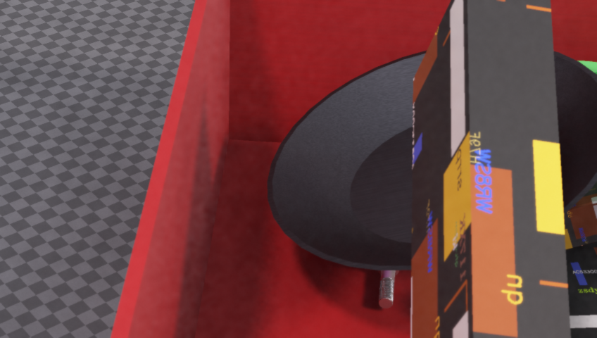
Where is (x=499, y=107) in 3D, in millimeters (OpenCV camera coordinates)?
(81, -25, 498)

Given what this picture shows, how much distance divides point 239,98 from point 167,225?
292 mm

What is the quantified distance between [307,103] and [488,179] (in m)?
0.31

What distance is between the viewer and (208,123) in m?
0.65

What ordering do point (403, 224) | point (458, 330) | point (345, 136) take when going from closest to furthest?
1. point (458, 330)
2. point (403, 224)
3. point (345, 136)

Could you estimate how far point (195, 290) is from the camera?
0.64 metres

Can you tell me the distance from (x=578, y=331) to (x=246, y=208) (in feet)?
0.69

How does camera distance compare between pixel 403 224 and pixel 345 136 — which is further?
pixel 345 136

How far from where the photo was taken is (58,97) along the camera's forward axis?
33.09 inches

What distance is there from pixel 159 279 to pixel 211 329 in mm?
177

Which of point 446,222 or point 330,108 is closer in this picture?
point 446,222

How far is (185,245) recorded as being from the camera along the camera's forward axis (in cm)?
57.4

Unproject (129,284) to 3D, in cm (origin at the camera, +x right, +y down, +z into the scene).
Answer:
(-5.9, 4.0, 43.0)

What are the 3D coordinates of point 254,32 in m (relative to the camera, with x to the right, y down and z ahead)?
(-0.027, -0.084, 0.755)

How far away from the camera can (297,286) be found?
687 mm

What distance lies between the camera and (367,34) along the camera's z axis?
2.469 feet

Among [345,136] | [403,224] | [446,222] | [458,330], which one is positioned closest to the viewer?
[458,330]

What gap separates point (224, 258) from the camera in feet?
2.31

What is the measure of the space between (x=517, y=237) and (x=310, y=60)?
1.047 feet

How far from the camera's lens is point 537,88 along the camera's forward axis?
1.662ft

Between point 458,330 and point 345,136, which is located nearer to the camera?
point 458,330

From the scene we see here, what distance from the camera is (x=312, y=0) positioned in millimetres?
741

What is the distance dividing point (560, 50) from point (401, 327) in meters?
0.21
